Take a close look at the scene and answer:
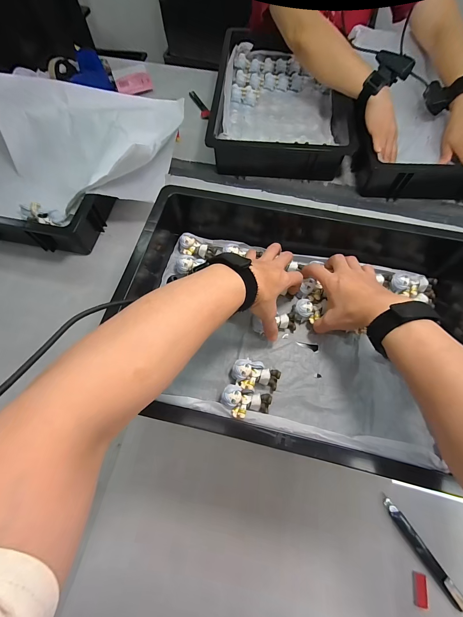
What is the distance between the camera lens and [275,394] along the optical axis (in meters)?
0.365

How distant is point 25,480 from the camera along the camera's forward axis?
0.119 meters

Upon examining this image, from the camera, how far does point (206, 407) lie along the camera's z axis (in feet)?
1.137

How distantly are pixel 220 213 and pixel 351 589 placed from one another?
1.869 ft

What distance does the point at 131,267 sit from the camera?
0.355 metres

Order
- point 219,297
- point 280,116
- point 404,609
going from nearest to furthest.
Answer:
point 219,297 → point 404,609 → point 280,116

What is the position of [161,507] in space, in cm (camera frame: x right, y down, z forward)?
(-9.5, 27.3, 37.0)

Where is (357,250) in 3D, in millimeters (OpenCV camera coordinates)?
(207, -95, 444)

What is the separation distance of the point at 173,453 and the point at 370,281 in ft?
1.189

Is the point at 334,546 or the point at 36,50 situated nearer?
the point at 334,546

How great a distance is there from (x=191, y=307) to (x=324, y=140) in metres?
0.624

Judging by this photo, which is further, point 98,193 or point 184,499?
point 98,193

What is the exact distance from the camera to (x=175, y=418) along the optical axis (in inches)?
14.54

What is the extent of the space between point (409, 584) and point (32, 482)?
0.482 metres

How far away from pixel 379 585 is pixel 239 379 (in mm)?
320

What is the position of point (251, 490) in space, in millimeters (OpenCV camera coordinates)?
(28, 260, 386)

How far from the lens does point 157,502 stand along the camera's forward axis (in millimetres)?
371

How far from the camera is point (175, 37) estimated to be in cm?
147.0

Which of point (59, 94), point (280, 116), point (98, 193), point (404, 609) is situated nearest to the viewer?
point (404, 609)

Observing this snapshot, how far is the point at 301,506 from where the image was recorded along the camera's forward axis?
378 mm

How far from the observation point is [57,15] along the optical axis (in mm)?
709

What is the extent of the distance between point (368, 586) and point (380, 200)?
2.194 ft

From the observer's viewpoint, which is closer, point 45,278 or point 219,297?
point 219,297
